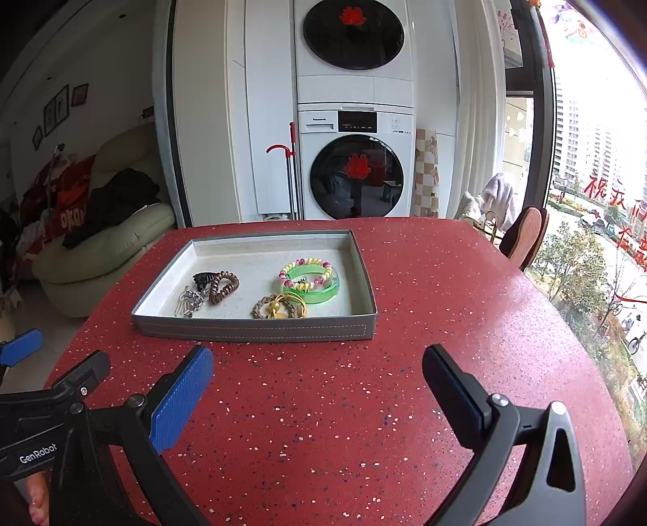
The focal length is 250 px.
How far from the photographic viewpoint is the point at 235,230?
532 mm

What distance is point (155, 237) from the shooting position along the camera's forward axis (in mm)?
916

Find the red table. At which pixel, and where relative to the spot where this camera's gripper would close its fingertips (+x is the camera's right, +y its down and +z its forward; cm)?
(465, 324), offset (18.2, 2.2, 13.4)

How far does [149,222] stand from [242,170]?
19.71 inches

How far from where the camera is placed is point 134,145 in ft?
3.581

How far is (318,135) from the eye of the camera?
43.26 inches

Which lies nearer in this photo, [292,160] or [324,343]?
[324,343]

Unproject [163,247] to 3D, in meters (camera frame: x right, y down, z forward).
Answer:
(-0.353, -0.068, 0.492)

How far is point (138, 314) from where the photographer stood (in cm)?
24.1

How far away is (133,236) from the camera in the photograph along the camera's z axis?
2.536 feet

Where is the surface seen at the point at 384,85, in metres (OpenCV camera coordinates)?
(0.333, -0.940, 0.928)

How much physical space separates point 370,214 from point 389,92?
68.7 centimetres

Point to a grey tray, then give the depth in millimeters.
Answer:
(259, 329), 245 millimeters

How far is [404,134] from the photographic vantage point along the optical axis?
1.070m

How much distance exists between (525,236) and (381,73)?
988 millimetres

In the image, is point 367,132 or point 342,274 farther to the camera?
point 367,132

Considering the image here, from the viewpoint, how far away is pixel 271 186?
1.295 metres

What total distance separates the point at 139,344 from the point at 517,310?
517 millimetres

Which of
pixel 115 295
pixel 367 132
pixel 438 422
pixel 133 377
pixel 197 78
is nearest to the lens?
pixel 438 422

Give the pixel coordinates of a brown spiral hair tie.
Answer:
[223, 287]
